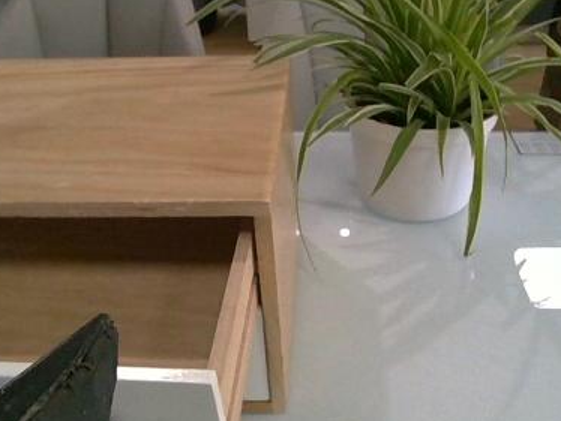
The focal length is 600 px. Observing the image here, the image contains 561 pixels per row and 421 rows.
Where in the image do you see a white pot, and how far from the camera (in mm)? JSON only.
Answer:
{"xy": [422, 162], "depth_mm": 635}

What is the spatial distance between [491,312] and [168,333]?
34.0 cm

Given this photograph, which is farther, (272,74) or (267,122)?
(272,74)

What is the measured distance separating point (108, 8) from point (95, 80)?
765 mm

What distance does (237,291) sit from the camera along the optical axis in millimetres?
352

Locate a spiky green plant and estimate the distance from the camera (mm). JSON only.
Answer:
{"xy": [434, 8], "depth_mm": 592}

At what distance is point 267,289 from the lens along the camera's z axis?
0.41 metres

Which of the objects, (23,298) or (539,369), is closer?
(23,298)

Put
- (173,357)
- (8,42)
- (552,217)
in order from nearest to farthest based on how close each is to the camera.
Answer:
(173,357), (552,217), (8,42)

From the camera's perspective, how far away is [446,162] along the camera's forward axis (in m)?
0.63

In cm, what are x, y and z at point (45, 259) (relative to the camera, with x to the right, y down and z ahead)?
(-18.1, 3.8, 47.1)

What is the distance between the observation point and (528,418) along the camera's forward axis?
1.579ft

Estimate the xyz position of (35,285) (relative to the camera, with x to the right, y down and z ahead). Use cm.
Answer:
(-17.9, 5.5, 44.7)

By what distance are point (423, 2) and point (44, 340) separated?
455mm

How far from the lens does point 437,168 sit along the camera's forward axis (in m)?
0.64

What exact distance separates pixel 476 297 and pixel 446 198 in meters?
0.13

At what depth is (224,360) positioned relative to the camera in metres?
0.31

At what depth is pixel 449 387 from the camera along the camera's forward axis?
1.680ft

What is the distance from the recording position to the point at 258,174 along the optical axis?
15.59 inches
